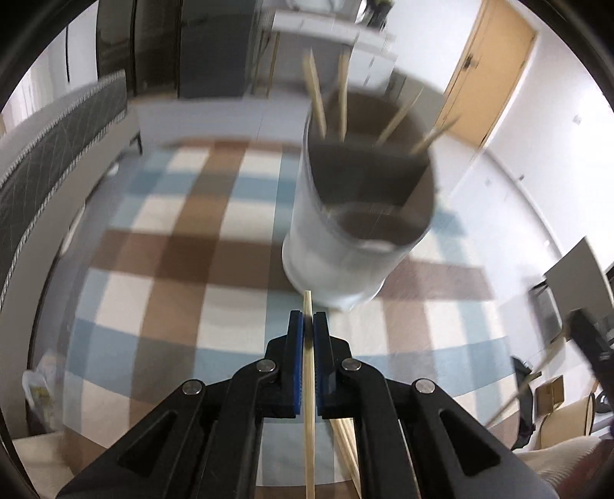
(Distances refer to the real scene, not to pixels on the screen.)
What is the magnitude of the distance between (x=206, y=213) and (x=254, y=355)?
19.1cm

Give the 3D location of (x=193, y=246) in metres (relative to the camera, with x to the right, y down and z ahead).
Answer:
(-0.134, -0.019, 0.259)

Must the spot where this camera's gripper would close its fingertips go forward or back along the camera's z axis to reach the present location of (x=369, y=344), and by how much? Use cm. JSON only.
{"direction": "forward", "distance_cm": 10.5}

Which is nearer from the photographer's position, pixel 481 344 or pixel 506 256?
pixel 481 344

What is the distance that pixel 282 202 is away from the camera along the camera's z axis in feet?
1.074

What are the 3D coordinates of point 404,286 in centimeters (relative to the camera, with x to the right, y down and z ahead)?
(12.7, 3.2, 28.8)

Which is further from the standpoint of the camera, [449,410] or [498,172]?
[498,172]

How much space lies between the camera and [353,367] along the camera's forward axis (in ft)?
0.251

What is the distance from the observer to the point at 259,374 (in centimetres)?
7.2

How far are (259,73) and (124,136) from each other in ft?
4.893

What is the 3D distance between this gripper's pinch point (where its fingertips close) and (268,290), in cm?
12.5

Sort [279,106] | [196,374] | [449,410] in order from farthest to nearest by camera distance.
[279,106]
[196,374]
[449,410]

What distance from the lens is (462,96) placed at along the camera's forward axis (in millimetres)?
1711

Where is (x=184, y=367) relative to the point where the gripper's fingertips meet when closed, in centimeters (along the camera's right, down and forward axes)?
(-11.5, 6.5, 5.4)

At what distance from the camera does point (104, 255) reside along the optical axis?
222 millimetres

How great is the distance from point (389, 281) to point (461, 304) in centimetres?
12.8

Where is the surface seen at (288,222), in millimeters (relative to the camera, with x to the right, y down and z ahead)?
(-24, -52, 308)

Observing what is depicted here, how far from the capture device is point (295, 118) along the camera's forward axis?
1314 millimetres

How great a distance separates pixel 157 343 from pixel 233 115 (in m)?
1.440

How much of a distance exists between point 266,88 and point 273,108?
51.0 cm

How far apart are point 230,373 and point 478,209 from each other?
161.3cm

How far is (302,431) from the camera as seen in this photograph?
0.575 ft

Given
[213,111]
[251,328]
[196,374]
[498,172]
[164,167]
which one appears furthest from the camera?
[498,172]

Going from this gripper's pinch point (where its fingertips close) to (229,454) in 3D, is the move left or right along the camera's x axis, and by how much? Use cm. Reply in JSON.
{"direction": "left", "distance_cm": 1.8}

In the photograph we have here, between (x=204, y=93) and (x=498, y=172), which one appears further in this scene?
(x=498, y=172)

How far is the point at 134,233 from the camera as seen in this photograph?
250 mm

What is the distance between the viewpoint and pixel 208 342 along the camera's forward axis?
204mm
